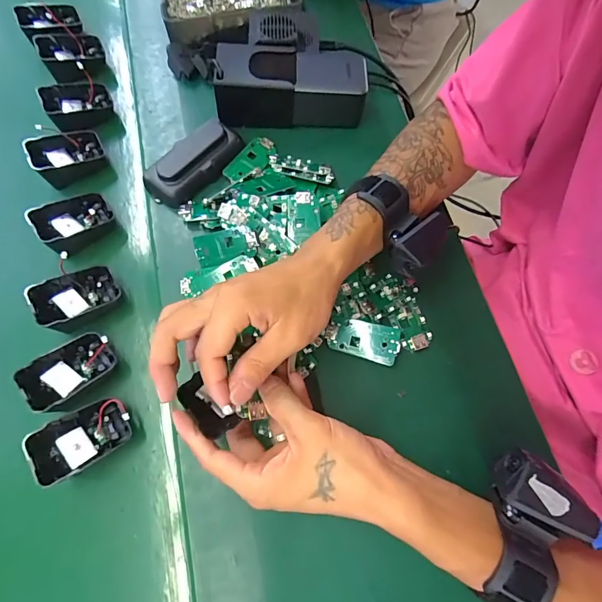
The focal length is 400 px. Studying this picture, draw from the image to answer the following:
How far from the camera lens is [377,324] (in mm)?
347

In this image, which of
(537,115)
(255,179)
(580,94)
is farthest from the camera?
(255,179)

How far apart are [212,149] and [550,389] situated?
41.0cm

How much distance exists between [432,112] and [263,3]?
282 mm

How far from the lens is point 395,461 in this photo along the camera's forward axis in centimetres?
26.1

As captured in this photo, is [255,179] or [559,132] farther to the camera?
[255,179]

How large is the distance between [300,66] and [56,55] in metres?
0.296

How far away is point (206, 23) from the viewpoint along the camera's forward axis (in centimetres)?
45.5

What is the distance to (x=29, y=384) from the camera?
1.050 ft

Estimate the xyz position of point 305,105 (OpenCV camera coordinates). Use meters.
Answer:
(0.004, -0.206, 0.423)

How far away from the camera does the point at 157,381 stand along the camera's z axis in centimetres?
26.3

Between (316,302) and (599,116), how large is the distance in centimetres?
21.9

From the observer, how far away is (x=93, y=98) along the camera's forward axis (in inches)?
17.57

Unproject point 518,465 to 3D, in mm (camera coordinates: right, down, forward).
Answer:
(133, 101, 246)

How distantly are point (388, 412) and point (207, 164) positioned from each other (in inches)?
11.64

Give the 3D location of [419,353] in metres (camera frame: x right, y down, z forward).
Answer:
(0.105, 0.047, 0.356)

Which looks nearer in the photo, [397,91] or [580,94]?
[580,94]

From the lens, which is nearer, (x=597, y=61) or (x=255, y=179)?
(x=597, y=61)

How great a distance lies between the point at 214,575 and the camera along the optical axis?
28.9 centimetres

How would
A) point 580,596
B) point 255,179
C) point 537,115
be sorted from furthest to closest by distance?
point 255,179 > point 537,115 > point 580,596

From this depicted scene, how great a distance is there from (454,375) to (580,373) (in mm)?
134

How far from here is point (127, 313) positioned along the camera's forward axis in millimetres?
379

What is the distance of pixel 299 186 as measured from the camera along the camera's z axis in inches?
15.71
